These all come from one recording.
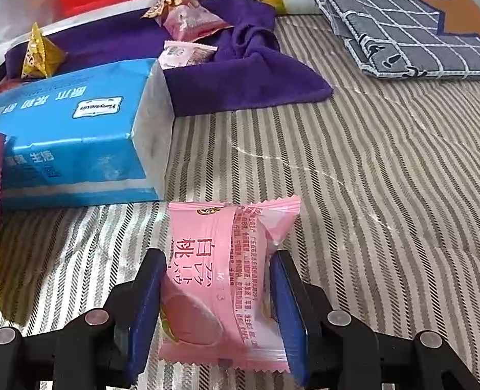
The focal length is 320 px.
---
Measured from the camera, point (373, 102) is 23.1 cm away.
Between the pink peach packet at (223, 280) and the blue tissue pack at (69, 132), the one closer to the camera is the pink peach packet.
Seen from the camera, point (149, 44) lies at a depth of 32.6 cm.
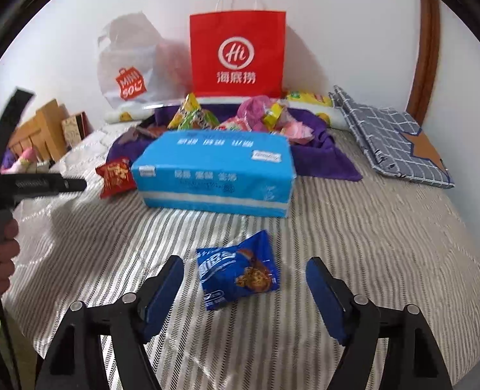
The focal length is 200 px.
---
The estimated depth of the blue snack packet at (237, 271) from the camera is 13.7 cm.
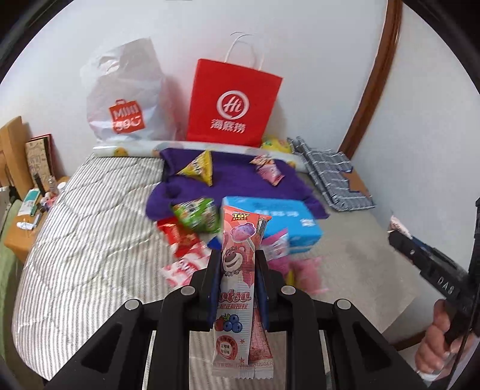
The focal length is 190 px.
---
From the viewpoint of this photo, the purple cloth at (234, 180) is 43.3 cm away.
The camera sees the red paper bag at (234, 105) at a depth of 44.9 cm.
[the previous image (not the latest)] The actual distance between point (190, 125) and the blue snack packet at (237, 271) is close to 24.6 cm.
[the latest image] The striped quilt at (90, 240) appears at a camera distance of 22.1 cm.
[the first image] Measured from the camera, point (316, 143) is 20.4 cm away.
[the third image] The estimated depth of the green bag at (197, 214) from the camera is 24.8 cm.
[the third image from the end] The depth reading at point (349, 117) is 22.0 cm.
